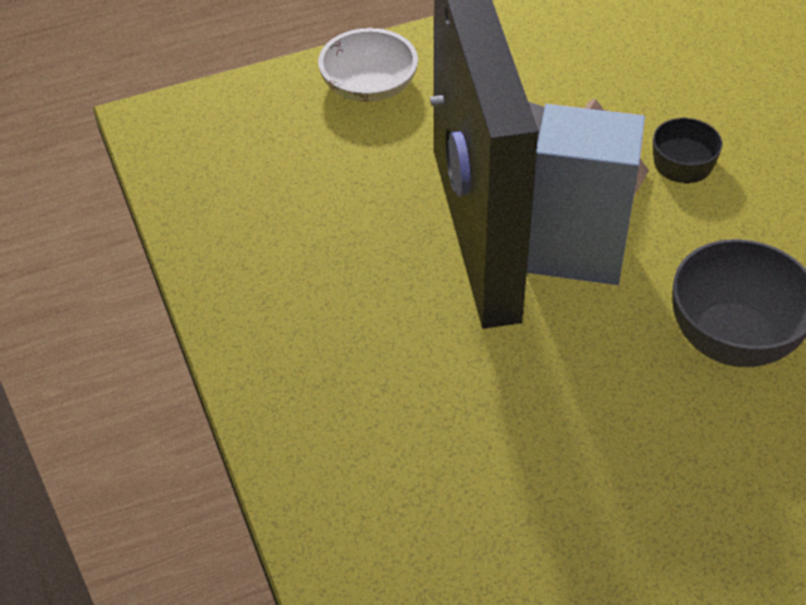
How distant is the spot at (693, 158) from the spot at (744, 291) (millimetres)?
~151 mm
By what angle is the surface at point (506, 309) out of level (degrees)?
~90 degrees
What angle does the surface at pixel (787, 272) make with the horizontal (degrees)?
~81 degrees
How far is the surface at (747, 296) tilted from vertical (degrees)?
~46 degrees
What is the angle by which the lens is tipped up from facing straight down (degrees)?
~40 degrees
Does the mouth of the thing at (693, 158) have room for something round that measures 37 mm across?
yep
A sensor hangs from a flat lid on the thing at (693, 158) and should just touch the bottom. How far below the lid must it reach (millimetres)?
~20 mm
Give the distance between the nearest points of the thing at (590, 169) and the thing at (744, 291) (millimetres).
~42 mm
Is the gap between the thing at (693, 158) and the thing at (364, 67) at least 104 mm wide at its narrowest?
yep
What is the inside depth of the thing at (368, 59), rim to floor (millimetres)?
~24 mm
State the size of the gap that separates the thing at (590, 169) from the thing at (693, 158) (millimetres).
~74 mm
